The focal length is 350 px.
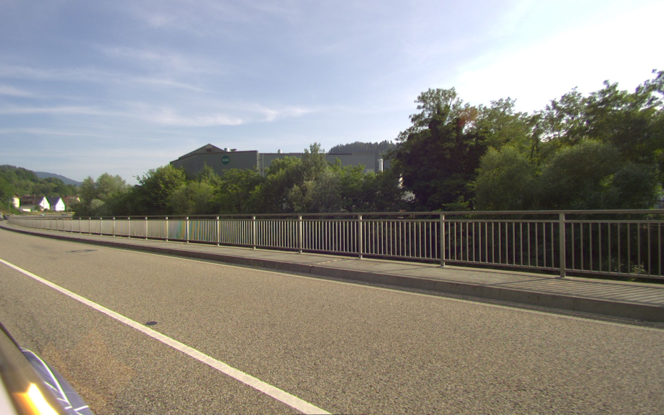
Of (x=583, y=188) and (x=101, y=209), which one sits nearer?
(x=583, y=188)

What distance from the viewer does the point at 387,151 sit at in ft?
134

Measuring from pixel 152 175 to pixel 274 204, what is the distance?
141ft

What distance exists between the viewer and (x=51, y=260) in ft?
37.6

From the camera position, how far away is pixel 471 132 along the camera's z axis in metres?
34.3

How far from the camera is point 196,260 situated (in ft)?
35.8

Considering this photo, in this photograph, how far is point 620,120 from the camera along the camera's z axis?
3021cm

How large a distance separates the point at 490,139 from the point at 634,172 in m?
15.4

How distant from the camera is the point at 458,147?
3610cm

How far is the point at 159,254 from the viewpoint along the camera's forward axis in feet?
41.9

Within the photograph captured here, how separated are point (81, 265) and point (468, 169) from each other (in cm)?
3477

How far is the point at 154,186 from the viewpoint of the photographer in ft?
239

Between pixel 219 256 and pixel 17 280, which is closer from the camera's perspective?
pixel 17 280

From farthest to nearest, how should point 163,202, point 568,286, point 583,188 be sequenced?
point 163,202
point 568,286
point 583,188

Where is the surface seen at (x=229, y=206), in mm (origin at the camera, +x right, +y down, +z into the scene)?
(-15074, 72, 53541)

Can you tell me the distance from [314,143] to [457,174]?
17.3 m

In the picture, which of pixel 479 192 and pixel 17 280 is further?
pixel 479 192

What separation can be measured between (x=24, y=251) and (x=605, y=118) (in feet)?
150

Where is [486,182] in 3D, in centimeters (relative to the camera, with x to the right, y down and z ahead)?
(1364, -199, 2948)

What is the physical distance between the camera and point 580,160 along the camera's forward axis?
24615 millimetres

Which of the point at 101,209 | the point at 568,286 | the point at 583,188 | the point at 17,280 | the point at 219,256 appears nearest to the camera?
the point at 17,280

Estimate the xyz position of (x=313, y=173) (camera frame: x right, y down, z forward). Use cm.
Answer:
(-174, -423, 4624)

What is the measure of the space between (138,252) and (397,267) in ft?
84.0
